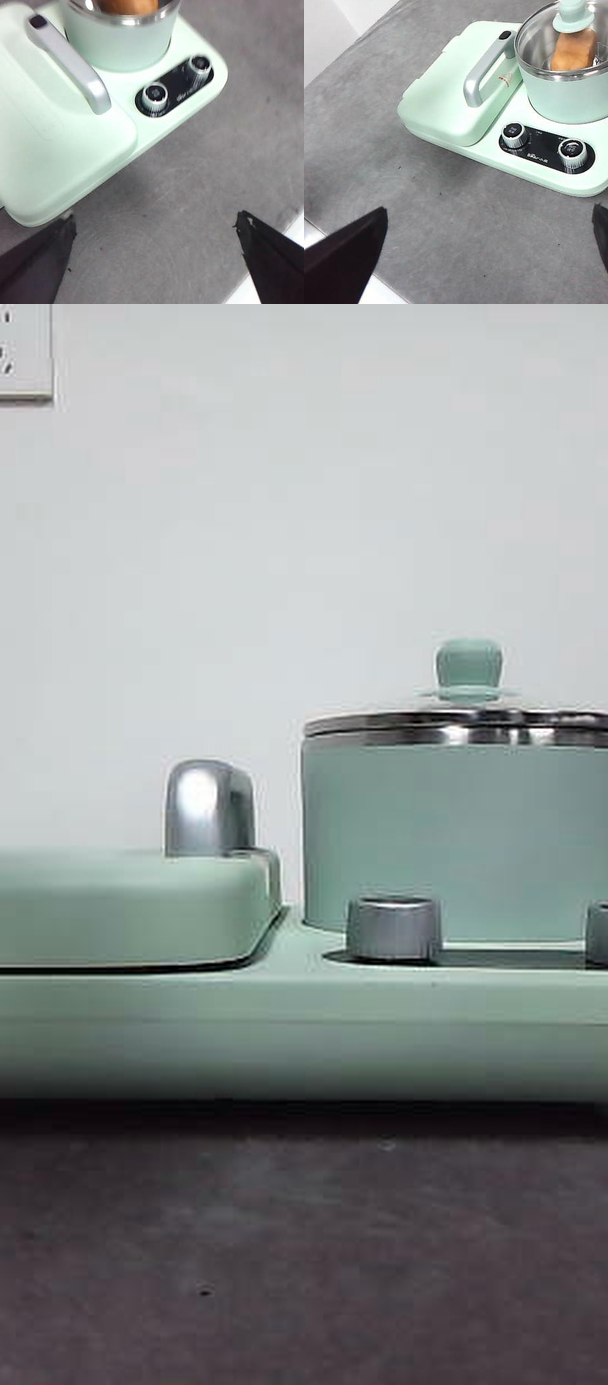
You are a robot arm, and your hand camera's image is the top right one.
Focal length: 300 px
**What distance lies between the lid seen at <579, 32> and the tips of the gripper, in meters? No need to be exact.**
0.31

